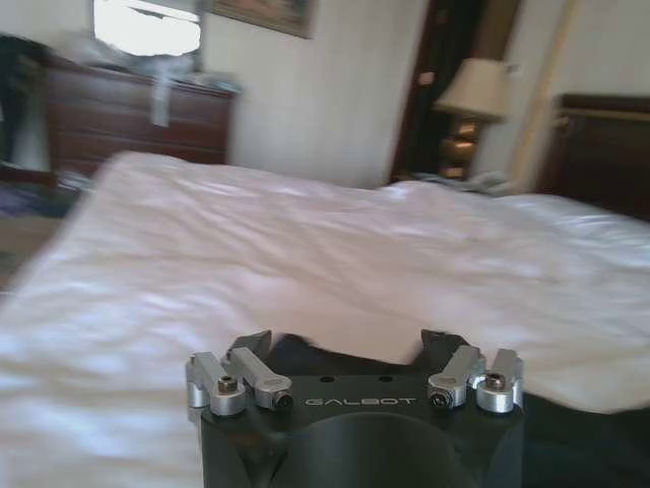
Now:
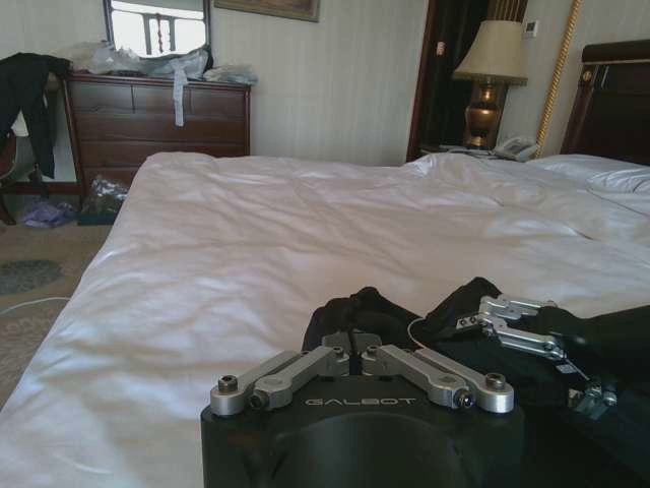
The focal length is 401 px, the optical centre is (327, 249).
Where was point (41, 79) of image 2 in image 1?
[16, 63]
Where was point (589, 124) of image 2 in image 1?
[560, 168]
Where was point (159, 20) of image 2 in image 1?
[150, 17]
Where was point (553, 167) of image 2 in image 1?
[522, 205]
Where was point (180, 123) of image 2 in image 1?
[161, 123]
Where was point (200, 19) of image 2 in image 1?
[193, 21]
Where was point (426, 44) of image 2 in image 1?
[412, 73]
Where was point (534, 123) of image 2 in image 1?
[509, 161]
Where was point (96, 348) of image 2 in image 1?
[14, 365]
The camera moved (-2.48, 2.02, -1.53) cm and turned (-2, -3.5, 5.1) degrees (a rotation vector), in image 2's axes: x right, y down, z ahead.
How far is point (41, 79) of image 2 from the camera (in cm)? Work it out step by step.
Same point in image 1: (16, 63)
Lens distortion: small
Corrected for the turn = (16, 63) rotated by (2, 3.5, -5.1) degrees = (34, 81)
Parallax in x = 34 - 41 = -7 px, too small to triangulate
Depth by eye ≈ 216.4 cm
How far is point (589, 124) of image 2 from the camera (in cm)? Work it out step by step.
Same point in image 1: (560, 168)
Lens distortion: small
Corrected for the turn = (560, 168) rotated by (2, 3.5, -5.1) degrees = (587, 127)
Parallax in y = 127 - 124 = 3 px, too small to triangulate
Depth by eye ≈ 204.5 cm
